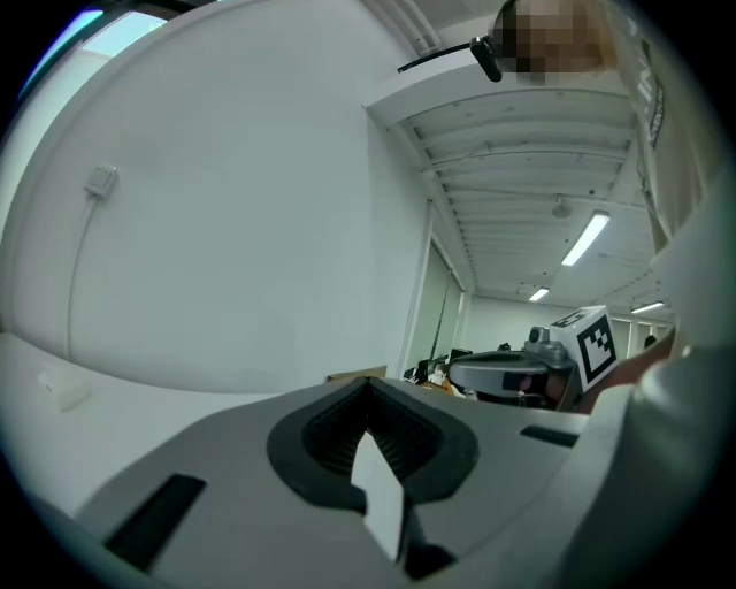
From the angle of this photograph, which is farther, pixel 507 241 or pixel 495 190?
pixel 507 241

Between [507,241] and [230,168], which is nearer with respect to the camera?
[230,168]

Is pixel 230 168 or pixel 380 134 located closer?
pixel 230 168

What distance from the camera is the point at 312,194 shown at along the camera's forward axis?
66.7 centimetres

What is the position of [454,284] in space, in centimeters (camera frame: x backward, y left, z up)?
(-357.0, -189.7, 19.9)

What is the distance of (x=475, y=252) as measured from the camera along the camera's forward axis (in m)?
2.802

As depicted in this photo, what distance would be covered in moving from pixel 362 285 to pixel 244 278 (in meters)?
0.616

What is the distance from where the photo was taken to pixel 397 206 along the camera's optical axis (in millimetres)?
1197

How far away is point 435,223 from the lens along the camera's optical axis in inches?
78.73

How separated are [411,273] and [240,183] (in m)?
1.320

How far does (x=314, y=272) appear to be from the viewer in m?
0.732

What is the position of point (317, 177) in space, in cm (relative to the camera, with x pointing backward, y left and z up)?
(-67.1, 22.3, 51.6)

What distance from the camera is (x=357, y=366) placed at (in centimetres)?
103.3

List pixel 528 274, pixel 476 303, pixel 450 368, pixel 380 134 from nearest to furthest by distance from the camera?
pixel 450 368
pixel 380 134
pixel 528 274
pixel 476 303

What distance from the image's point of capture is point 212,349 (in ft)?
1.429

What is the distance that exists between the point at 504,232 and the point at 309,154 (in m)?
2.594

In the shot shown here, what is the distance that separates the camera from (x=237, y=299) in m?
0.498

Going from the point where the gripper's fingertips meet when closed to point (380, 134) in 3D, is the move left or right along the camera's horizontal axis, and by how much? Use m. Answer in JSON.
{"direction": "right", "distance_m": 0.074}

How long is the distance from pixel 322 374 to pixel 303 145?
107.4cm

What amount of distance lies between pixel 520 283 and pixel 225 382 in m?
5.057

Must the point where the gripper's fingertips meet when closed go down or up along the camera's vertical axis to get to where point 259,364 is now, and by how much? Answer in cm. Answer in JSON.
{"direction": "down", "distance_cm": 21.3}

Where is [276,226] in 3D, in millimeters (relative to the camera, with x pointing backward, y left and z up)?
(-574, 339, 251)

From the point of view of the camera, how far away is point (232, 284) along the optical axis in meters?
0.483

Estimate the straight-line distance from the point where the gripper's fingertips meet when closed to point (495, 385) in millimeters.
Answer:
135

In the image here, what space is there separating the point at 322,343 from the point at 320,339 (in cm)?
2.5

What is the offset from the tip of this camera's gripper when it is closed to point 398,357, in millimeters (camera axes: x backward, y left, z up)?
(-1363, -259, -510)

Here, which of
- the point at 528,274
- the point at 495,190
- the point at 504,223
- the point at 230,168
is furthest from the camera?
the point at 528,274
